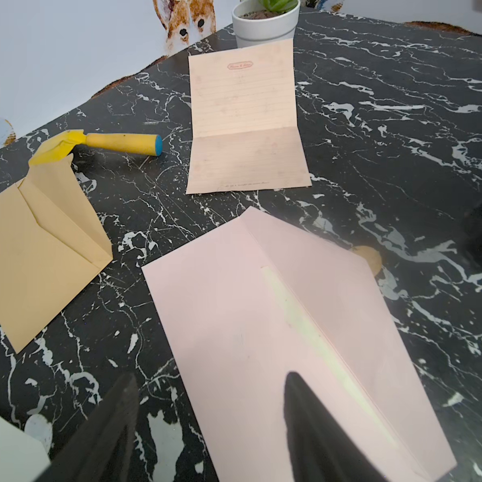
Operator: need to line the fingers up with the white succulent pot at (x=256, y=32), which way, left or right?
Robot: Right.
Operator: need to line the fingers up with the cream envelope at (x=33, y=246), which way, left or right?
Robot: Left.
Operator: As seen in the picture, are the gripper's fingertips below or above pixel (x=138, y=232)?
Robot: Below.
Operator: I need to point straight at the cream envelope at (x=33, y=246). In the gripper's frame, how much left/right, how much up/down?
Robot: Left 19.6 centimeters, then down 5.7 centimeters.
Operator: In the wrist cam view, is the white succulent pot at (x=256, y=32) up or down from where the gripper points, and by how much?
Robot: Up 15.0 centimeters.
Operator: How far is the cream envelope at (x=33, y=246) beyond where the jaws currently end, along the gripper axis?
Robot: Around 19.8 centimeters.
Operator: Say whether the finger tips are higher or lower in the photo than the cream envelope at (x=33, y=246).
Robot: Lower.
